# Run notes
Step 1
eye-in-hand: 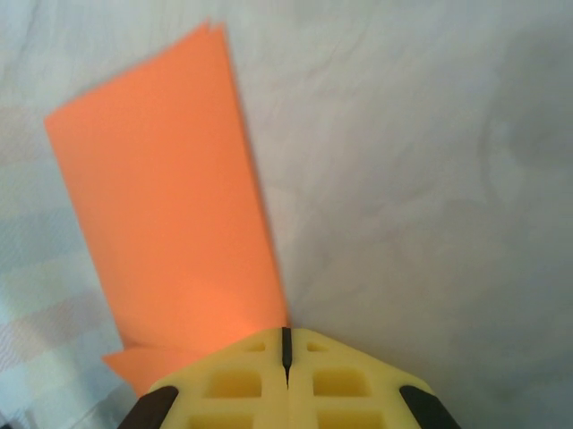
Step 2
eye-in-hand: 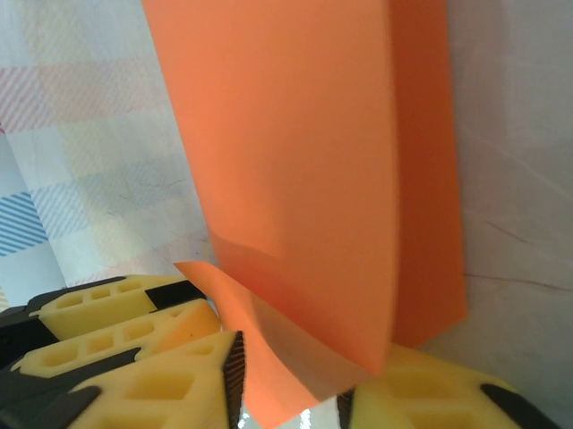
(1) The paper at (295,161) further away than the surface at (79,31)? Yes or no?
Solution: no
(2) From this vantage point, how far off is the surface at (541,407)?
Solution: Somewhere near 6.7 cm.
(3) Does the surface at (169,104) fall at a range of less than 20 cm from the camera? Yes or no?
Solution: yes
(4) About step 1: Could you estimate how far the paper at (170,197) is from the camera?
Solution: Looks like 11.0 cm.
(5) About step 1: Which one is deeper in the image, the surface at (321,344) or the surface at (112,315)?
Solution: The surface at (112,315).
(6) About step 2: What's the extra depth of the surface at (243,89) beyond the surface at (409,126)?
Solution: 2.5 cm.
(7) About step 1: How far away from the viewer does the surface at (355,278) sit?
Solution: Maybe 7.9 cm.
